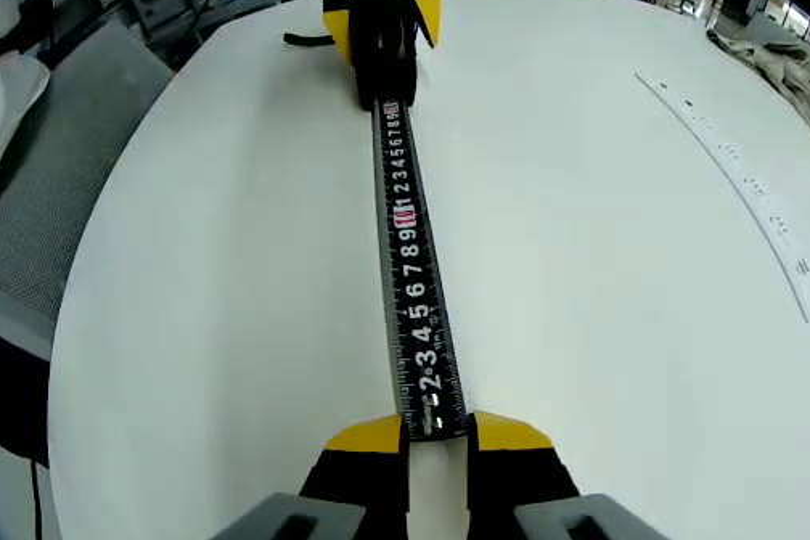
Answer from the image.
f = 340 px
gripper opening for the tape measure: 1.0 inches
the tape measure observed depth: 5.0 inches
